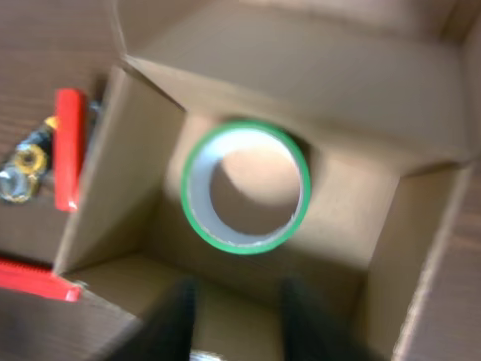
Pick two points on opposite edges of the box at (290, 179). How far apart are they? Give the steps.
Physical size ≈ 20.1 cm
Edges: (81, 179), (466, 179)
Apparent size = 466 − 81 = 385 px
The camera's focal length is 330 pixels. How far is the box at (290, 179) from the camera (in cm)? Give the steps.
Depth = focal length × physical size / apparent size = 330 × 20.1 / 385 = 17.2 cm
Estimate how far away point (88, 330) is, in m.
0.294
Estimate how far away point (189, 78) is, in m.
0.182
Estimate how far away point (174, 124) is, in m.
0.268
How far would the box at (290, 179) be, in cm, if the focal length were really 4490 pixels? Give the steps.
Depth = focal length × physical size / apparent size = 4490 × 20.1 / 385 = 234.4 cm
